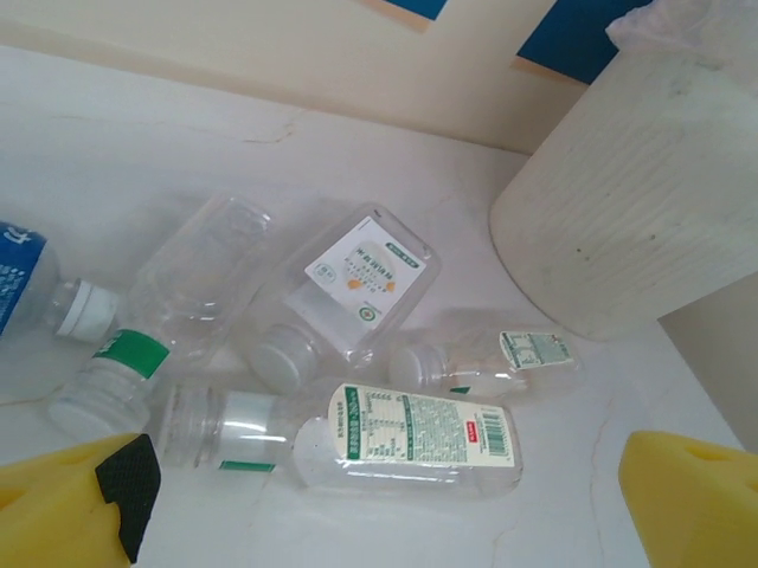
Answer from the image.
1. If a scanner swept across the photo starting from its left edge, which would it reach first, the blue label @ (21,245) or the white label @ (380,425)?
The blue label.
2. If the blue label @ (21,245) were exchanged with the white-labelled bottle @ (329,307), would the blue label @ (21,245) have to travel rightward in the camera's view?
Yes.
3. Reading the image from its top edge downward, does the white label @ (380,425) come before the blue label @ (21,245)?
No.
